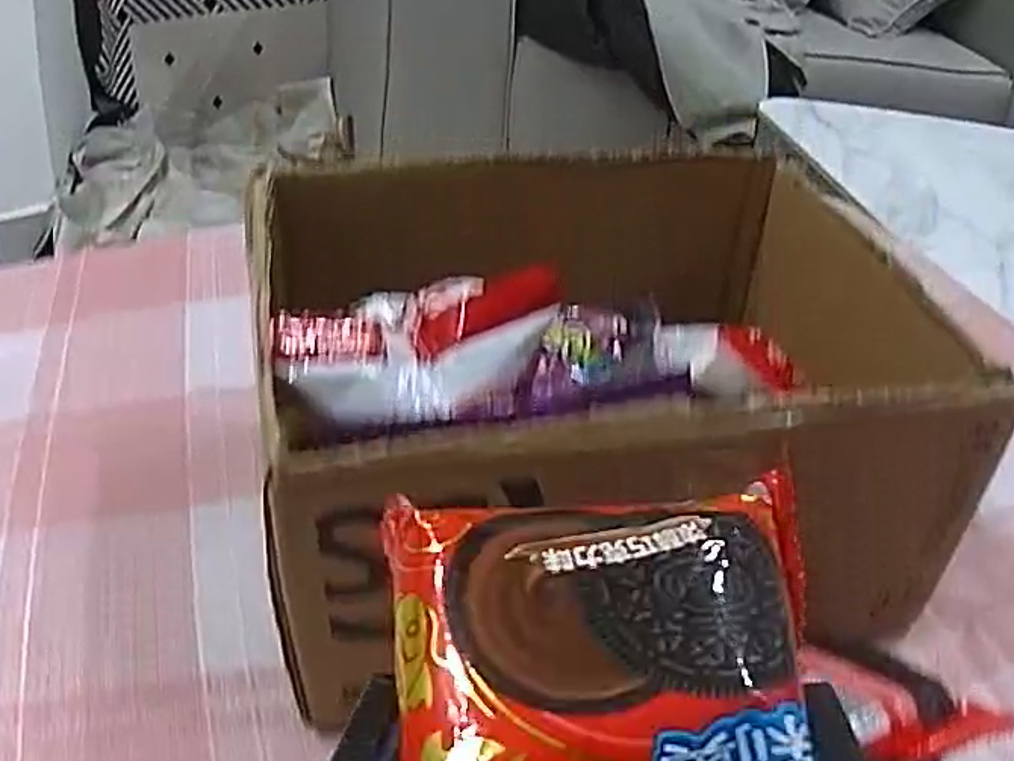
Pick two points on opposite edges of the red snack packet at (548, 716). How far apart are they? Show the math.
True size ≈ 4.7 cm
Edges: (399, 727), (801, 699)
Size in the image = √((801 − 399)² + (727 − 699)²) = 403 px
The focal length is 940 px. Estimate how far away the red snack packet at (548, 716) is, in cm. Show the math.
Distance from the camera = focal length × true size / size in the image = 940 × 4.7 / 403 = 11.0 cm
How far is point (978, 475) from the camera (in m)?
0.284
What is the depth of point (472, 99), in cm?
136.8
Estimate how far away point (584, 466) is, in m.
0.232
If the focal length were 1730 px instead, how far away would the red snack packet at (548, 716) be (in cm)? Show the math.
Distance from the camera = focal length × true size / size in the image = 1730 × 4.7 / 403 = 20.2 cm
